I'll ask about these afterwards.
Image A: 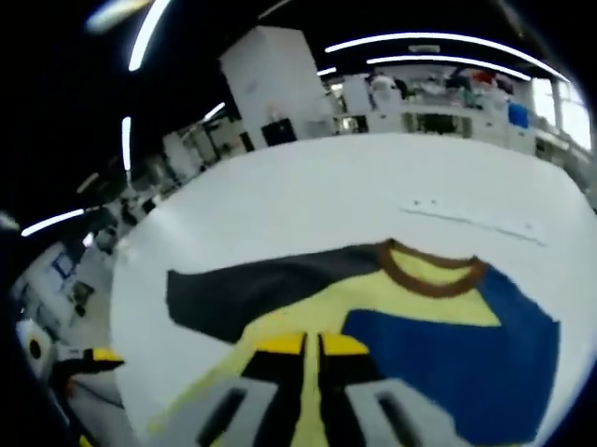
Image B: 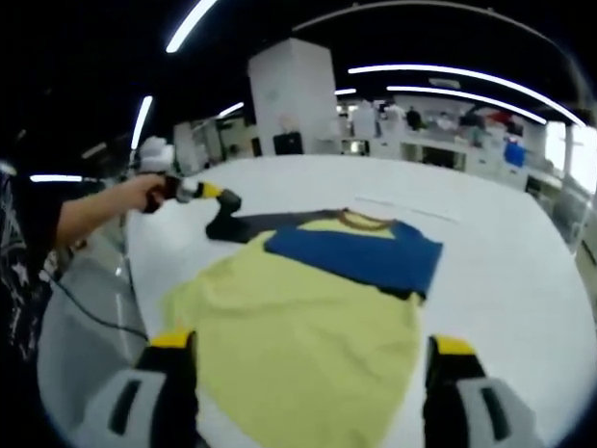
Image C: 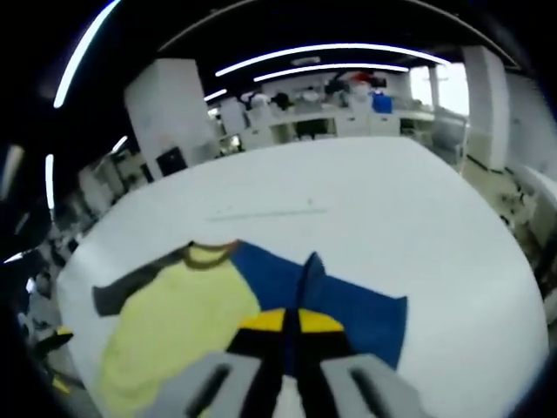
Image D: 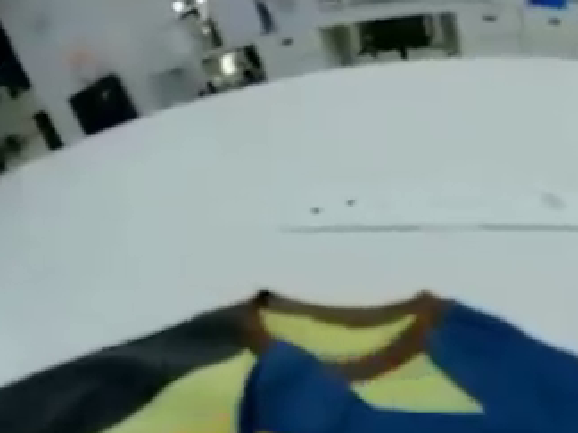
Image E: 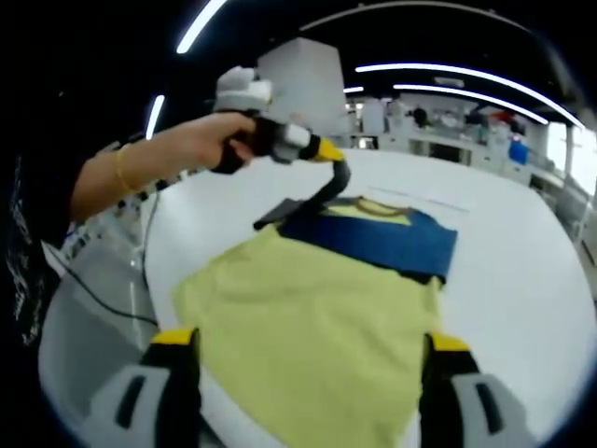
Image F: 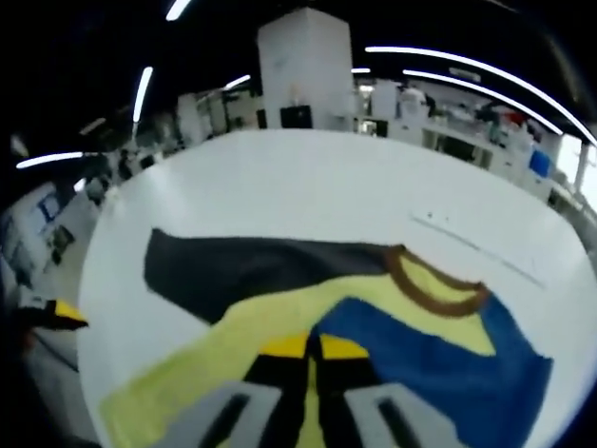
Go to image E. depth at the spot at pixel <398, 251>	0.27m
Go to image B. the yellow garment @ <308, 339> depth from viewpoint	0.20m
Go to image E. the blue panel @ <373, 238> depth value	0.31m
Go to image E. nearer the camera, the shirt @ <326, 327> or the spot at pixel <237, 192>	the shirt @ <326, 327>
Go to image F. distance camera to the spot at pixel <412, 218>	0.29m
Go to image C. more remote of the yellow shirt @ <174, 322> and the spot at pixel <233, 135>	the spot at pixel <233, 135>
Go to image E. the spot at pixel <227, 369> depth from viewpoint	0.16m
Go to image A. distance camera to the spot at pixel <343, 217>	0.33m
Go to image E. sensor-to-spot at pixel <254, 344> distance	0.19m
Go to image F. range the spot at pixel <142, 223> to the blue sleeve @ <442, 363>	0.59m
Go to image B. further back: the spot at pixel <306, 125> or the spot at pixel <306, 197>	the spot at pixel <306, 125>
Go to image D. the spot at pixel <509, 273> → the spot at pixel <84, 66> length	2.82m
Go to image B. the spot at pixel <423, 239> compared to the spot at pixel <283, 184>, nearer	the spot at pixel <423, 239>
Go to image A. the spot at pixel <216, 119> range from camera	4.09m
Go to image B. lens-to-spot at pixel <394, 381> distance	0.14m
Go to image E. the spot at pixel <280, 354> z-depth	0.18m
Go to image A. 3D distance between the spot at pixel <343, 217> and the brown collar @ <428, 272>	0.18m
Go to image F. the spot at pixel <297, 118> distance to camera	2.23m
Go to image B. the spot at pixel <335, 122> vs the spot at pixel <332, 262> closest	the spot at pixel <332, 262>
